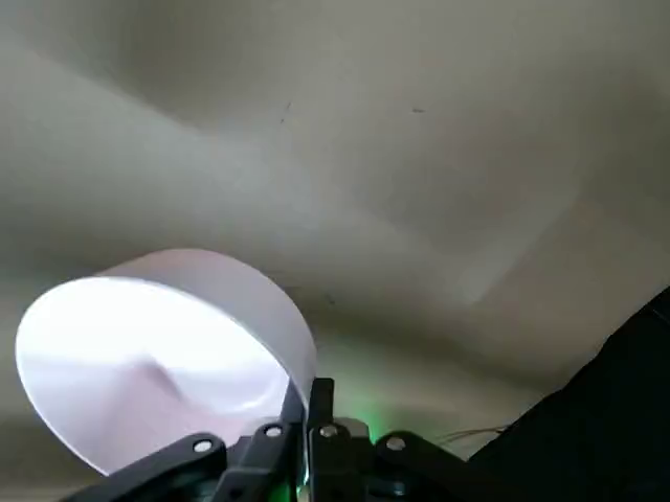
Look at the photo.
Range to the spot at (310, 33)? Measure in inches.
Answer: Looks like 10.6 inches.
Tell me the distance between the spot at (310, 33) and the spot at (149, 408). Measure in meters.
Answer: Looks like 0.244 meters.
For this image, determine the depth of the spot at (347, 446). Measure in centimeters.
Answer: Looks like 10.2 centimeters.
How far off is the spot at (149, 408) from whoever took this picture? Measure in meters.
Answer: Somewhere near 0.186 meters.
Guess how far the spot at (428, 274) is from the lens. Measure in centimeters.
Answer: About 44.2 centimeters.
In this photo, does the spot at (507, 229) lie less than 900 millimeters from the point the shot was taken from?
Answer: yep
